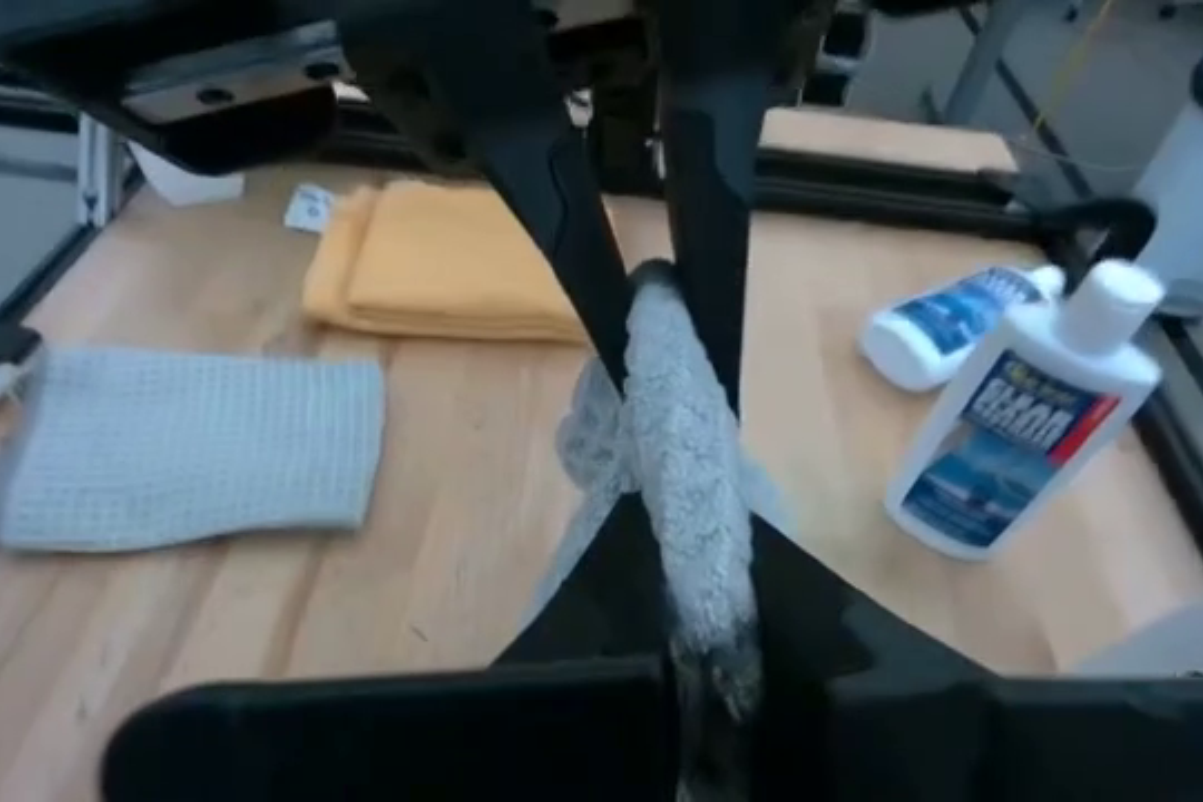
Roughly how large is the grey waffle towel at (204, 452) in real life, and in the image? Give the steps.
Actual size ≈ 17.2 cm
Opposite edges: (7, 446), (376, 459)
Size in pixels = √((376 − 7)² + (459 − 446)²) = 369 px
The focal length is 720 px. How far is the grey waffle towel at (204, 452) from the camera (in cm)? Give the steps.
Distance from the camera = focal length × actual size ÷ size in pixels = 720 × 17.2 ÷ 369 = 33.6 cm
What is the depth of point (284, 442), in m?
0.357
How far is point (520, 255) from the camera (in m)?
0.448
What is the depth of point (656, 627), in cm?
6.6
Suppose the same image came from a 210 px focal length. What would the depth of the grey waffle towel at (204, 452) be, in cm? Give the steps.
Distance from the camera = focal length × actual size ÷ size in pixels = 210 × 17.2 ÷ 369 = 9.8 cm
